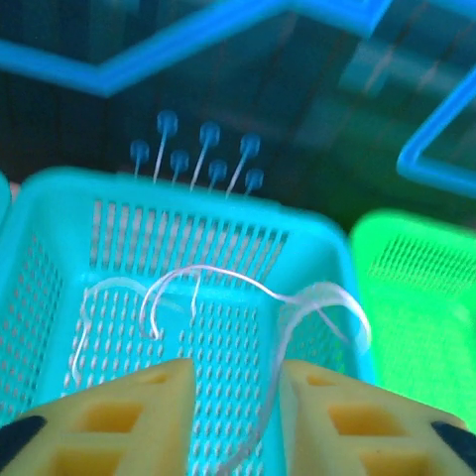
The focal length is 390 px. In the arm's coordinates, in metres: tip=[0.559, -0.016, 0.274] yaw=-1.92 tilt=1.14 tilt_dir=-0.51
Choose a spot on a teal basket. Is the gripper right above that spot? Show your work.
Teal basket: at (80, 228)
Where the gripper would land: (125, 472)
Gap right in the image ≈ -0.071 m
Gap up in the image ≈ 0.163 m
Image right, in the arm's axes = (cos(yaw), sin(yaw)) = (cos(-1.92), sin(-1.92)) = (-0.342, -0.940)
Image up, in the arm's axes = (-sin(yaw), cos(yaw)) = (0.940, -0.342)
Move = gap right · image right + gap up · image up = -0.071 · (-0.342, -0.940) + 0.163 · (0.940, -0.342) = (0.178, 0.011) m
Target = tip + move = (0.559, -0.016) + (0.178, 0.011) = (0.737, -0.005) m
Distance to move = √(0.178² + 0.011²) = 0.178 m
Lined up (within 0.02 m)? 0.178 ≥ 0.02, so no
